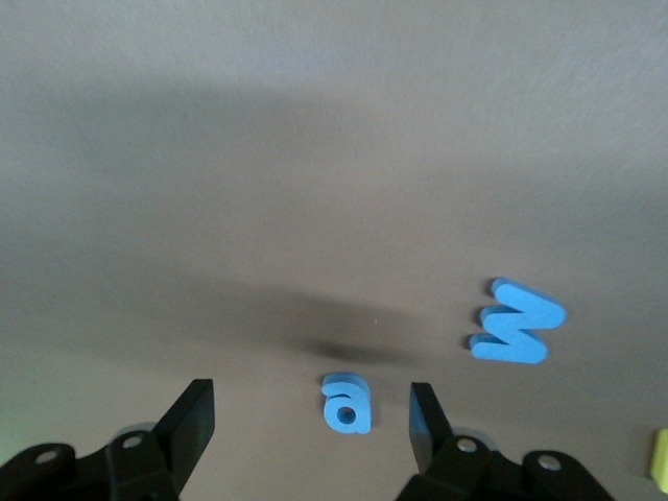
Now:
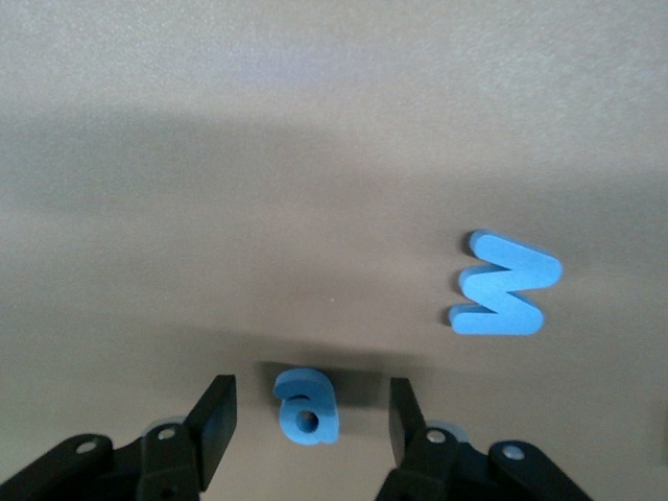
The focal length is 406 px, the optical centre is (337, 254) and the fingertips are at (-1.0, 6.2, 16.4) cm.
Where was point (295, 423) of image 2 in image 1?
[336, 415]
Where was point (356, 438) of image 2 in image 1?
[384, 431]
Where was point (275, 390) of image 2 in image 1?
[322, 389]
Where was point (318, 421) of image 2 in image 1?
[355, 415]
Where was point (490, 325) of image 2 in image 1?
[502, 353]
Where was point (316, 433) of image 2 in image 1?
[353, 425]
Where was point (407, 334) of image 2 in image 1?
[434, 352]
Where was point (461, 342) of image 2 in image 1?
[478, 364]
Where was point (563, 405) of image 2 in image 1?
[559, 421]
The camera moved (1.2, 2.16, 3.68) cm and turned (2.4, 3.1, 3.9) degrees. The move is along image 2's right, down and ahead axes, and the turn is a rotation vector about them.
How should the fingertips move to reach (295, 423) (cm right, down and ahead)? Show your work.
Match in image 1: (336, 415)
Lens distortion: small
Corrected for the turn = (336, 415) rotated by (-2.4, -3.1, -3.9) degrees = (326, 436)
Shift in x = 326 - 295 = 31 px
Pixels from centre = 326 - 337 = -11 px
Depth = (focal length * move right - pixels from centre * move ahead) / shift = (406 * 1.2 - (-11) * 3.68) / 31 = (487.2 - (-40.48)) / 31 = 527.68 / 31 = 17.0 cm
Right of the camera = (x - centre x) * depth / focal length = (295 - 337) * 17.0 / 406 = -1.8 cm
Down from the camera = (y - centre y) * depth / focal length = (423 - 254) * 17.0 / 406 = 7.1 cm
Offset = (right, down, depth) - fingertips = (-1.8, 7.1, 17.0) - (-1.0, 6.2, 16.4) = (-0.8, 0.9, 0.6) cm
Between the fingers? yes
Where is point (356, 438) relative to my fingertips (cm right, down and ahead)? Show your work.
Match in image 1: (384, 431)
Lens distortion: small
Corrected for the turn = (384, 431) rotated by (-2.4, -3.1, -3.9) degrees = (375, 448)
Shift in x = 375 - 356 = 19 px
Pixels from centre = 375 - 337 = 38 px
Depth = (focal length * move right - pixels from centre * move ahead) / shift = (406 * 1.2 - 38 * 3.68) / 19 = (487.2 - 139.84) / 19 = 347.36 / 19 = 18.3 cm
Right of the camera = (x - centre x) * depth / focal length = (356 - 337) * 18.3 / 406 = 0.9 cm
Down from the camera = (y - centre y) * depth / focal length = (438 - 254) * 18.3 / 406 = 8.3 cm
Offset = (right, down, depth) - fingertips = (0.9, 8.3, 18.3) - (-1.0, 6.2, 16.4) = (1.9, 2.1, 1.9) cm
Between the fingers? no
